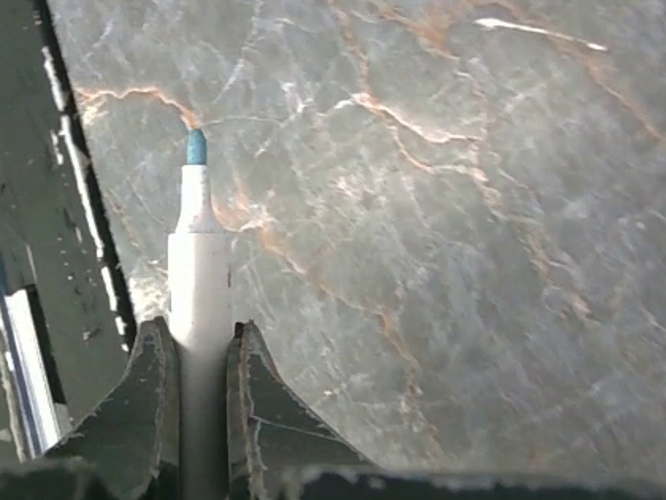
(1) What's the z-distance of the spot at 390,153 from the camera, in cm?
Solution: 20.9 cm
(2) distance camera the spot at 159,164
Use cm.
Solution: 24.6 cm
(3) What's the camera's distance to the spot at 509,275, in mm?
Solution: 194 mm
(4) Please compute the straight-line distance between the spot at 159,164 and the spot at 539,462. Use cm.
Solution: 15.6 cm
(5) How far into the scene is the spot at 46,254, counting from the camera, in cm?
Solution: 26.8 cm
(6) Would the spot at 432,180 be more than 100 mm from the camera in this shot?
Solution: yes
